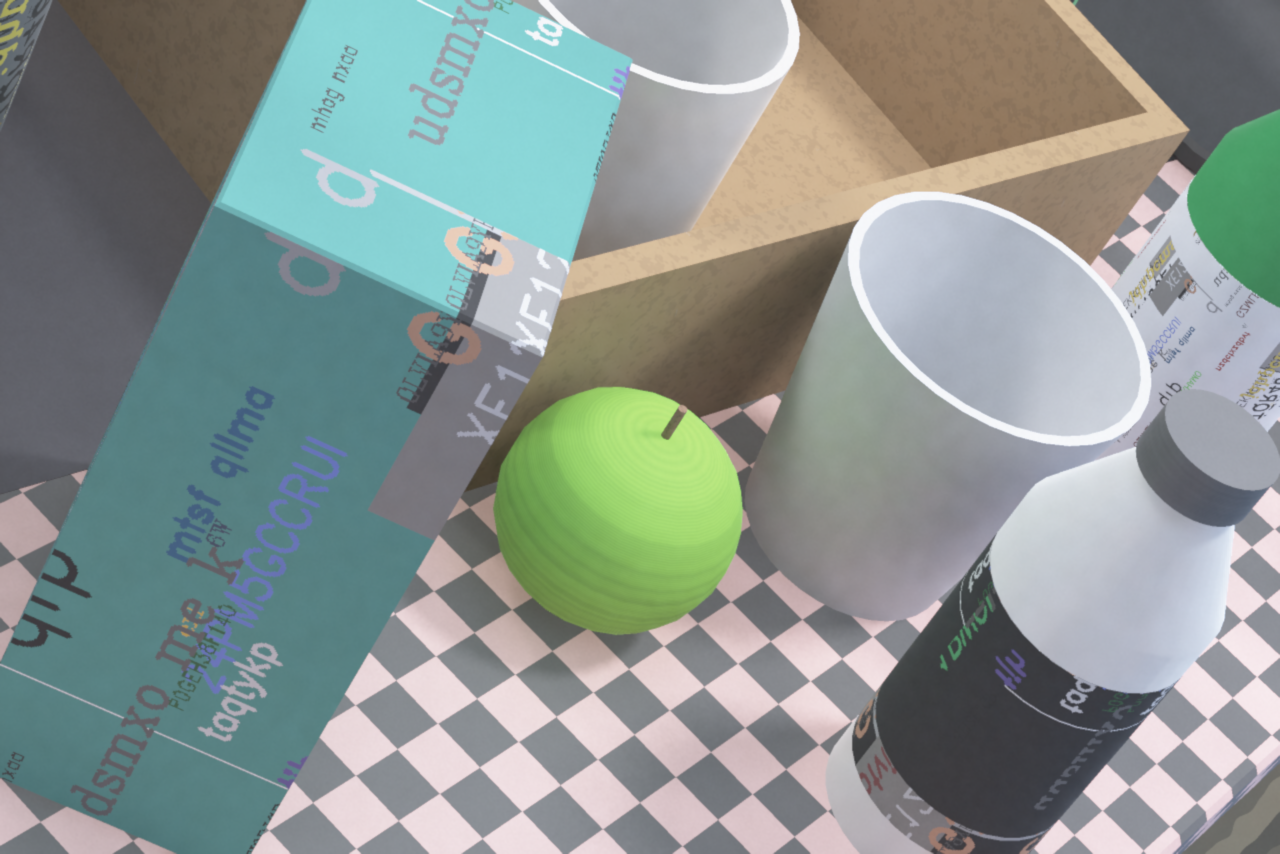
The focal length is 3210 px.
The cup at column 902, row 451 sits 806 millimetres from the camera.
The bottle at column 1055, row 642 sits 739 millimetres from the camera.
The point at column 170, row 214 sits 849 millimetres from the camera.
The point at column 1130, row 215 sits 1043 millimetres from the camera.
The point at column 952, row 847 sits 785 millimetres from the camera.
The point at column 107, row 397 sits 795 millimetres from the camera.
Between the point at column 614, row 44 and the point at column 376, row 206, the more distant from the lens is the point at column 614, row 44.
